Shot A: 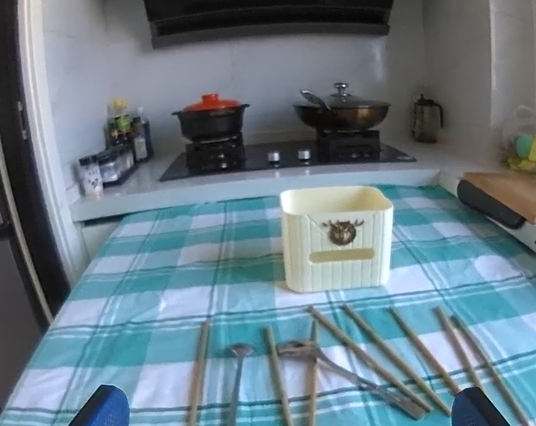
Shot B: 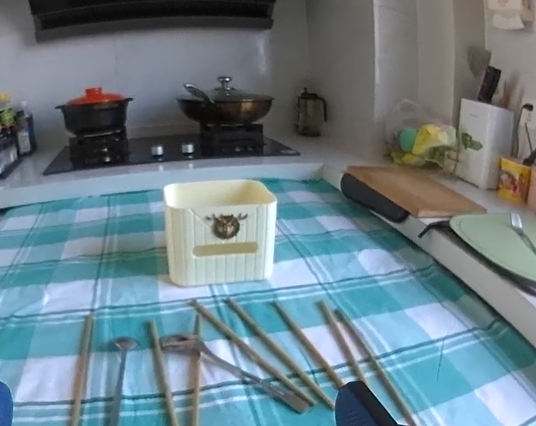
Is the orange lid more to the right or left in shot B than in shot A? left
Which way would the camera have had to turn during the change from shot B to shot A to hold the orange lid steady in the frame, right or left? right
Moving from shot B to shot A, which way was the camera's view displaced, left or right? left
